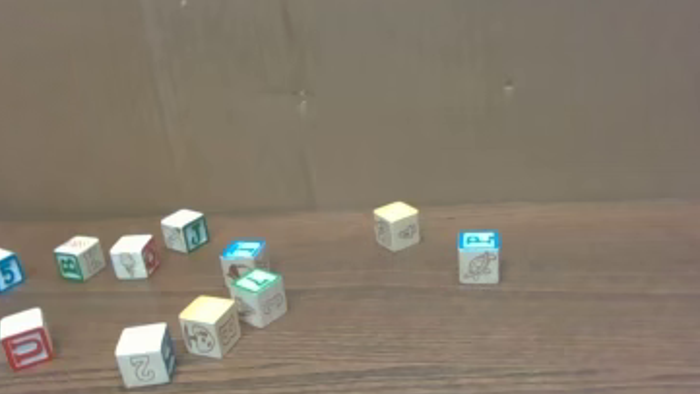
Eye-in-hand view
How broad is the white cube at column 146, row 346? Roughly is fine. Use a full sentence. The estimated width of the white cube at column 146, row 346 is 0.04 metres.
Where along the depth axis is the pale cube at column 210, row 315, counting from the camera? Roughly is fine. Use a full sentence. The pale cube at column 210, row 315 is at a depth of 0.44 metres.
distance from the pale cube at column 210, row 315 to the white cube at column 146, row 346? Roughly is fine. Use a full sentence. Measured point to point, the pale cube at column 210, row 315 and the white cube at column 146, row 346 are 0.05 metres apart.
